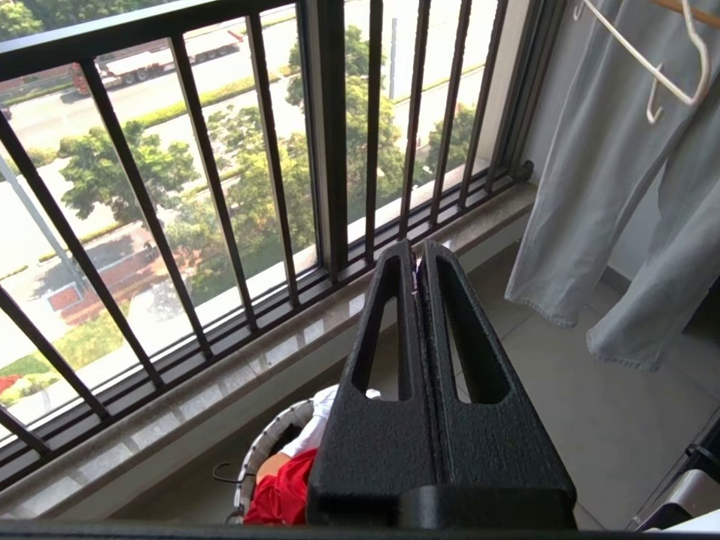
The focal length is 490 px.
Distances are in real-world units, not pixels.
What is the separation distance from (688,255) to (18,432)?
1.34m

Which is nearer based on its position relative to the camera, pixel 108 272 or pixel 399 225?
pixel 108 272

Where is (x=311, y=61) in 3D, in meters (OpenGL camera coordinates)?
(-0.096, 0.412, -0.978)

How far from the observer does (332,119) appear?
1079mm

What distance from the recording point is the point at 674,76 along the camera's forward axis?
772mm

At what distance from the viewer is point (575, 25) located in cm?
131.6

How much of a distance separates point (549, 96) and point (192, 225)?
1.13 meters

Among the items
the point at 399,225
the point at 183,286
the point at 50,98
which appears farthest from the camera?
the point at 399,225

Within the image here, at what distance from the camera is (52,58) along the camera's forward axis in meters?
0.69

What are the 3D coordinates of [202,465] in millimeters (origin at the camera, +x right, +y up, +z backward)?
(-449, -558, -1393)

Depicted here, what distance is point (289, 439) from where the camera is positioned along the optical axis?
3.777 ft

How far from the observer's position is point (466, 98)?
53.29 inches

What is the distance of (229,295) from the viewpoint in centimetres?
125.6

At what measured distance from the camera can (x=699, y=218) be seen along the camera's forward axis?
81.2cm

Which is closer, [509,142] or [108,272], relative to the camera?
[108,272]

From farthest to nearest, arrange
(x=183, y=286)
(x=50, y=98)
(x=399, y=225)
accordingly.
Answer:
1. (x=399, y=225)
2. (x=183, y=286)
3. (x=50, y=98)

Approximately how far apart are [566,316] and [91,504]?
120.6 cm

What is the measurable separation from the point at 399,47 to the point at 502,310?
97.0 cm

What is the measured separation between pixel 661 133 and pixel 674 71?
10.1 cm

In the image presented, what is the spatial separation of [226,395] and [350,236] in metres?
0.55

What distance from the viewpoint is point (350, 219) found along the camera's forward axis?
4.553 feet

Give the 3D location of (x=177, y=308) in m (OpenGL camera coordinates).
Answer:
(-0.422, -0.090, -1.142)

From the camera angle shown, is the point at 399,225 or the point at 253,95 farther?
the point at 399,225
